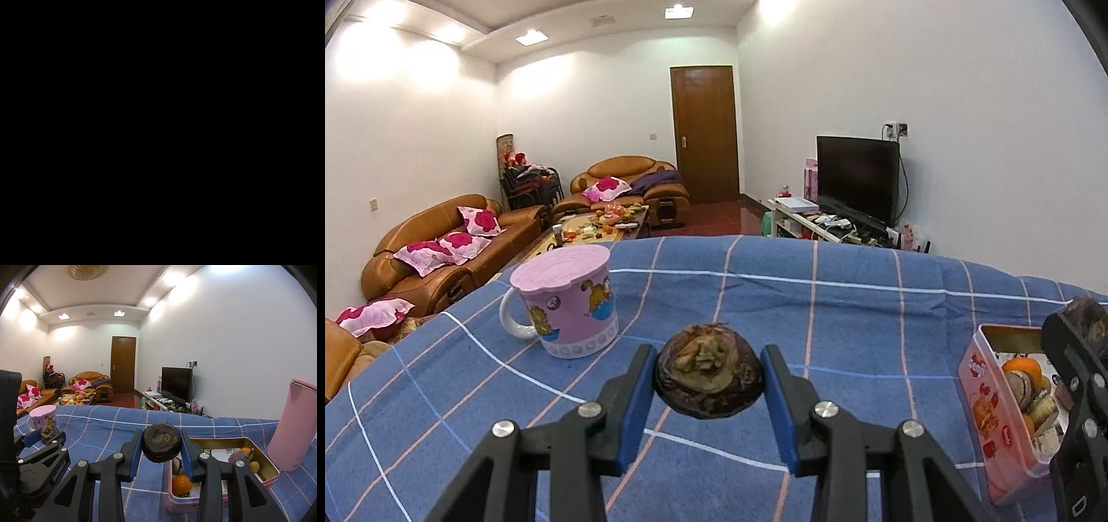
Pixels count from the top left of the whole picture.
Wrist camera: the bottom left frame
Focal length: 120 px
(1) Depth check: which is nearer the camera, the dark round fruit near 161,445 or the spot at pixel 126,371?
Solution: the dark round fruit near 161,445
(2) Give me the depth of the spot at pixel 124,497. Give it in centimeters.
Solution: The spot at pixel 124,497 sits about 13.9 centimeters away.
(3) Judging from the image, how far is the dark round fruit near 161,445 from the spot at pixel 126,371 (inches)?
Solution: They're about 174.5 inches apart.
